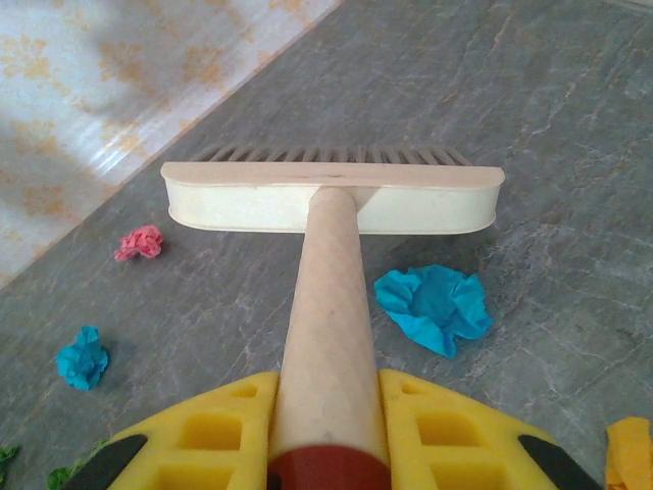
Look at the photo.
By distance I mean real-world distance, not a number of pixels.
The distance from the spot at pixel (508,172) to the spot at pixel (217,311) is 24.1 centimetres.
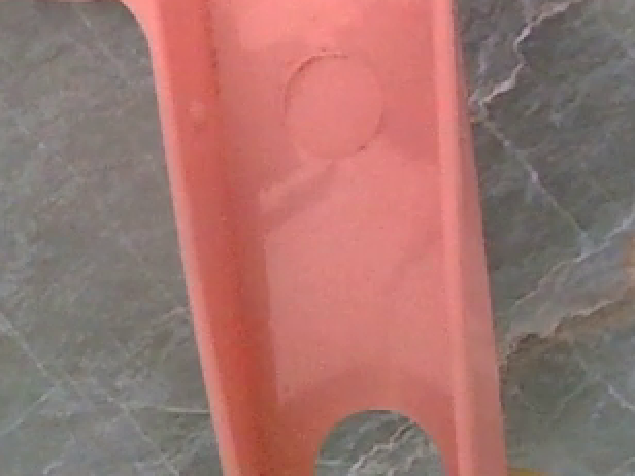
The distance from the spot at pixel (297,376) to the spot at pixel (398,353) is 1.0 centimetres.
